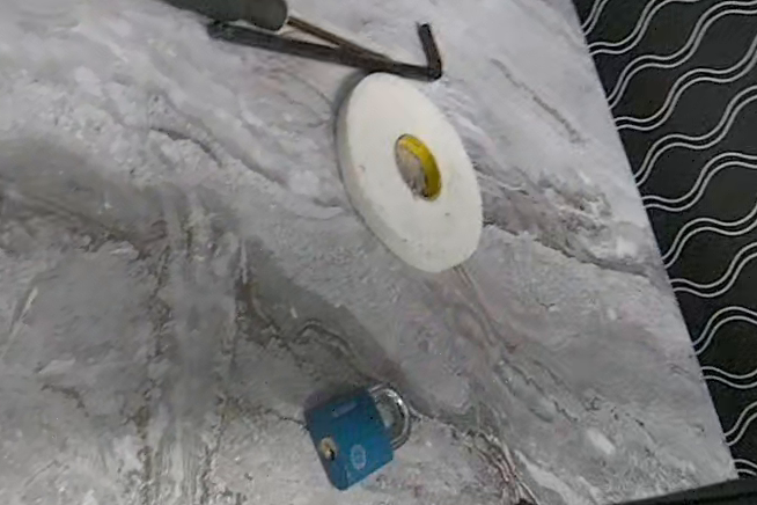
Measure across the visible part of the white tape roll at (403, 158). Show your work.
Real size ≈ 11.7 cm
Edge pixels: (361, 80), (453, 265)
Size in the image = √((453 - 361)² + (265 - 80)²) = 207 px
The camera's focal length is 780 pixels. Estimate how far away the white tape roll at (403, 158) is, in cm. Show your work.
Distance from the camera = focal length × real size / size in the image = 780 × 11.7 / 207 = 44.1 cm
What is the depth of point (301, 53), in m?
0.447
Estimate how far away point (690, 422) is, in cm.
62.2
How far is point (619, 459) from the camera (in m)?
0.535
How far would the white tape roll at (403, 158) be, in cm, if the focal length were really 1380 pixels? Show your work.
Distance from the camera = focal length × real size / size in the image = 1380 × 11.7 / 207 = 78.0 cm
